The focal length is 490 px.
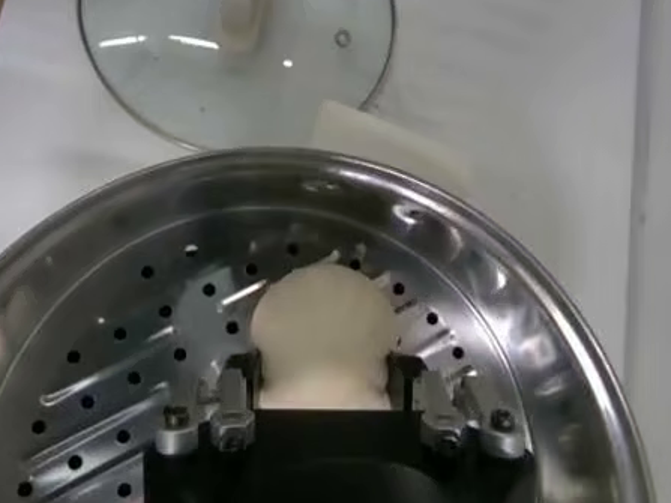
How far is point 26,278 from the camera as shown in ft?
0.70

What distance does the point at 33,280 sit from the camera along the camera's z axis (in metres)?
0.22

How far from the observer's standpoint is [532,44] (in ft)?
1.60

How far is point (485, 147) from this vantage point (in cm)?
46.2

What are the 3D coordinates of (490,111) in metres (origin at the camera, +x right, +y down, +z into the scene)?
(0.144, -0.131, 0.469)

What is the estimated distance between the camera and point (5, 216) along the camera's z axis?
14.67 inches

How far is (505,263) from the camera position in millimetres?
216

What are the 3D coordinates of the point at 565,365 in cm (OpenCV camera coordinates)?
(9.6, 4.8, 21.3)

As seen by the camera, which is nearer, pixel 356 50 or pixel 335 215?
pixel 335 215

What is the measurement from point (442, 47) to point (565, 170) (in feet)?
0.54

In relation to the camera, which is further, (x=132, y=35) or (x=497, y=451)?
(x=132, y=35)

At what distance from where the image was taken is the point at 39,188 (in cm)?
38.1

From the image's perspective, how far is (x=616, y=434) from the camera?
0.20 m

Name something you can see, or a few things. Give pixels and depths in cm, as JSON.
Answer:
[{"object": "cream-white baozi", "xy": [321, 329], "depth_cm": 22.4}]

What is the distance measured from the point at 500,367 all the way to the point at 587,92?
35.4 cm

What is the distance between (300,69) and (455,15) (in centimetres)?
16.6

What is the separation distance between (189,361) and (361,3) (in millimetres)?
358
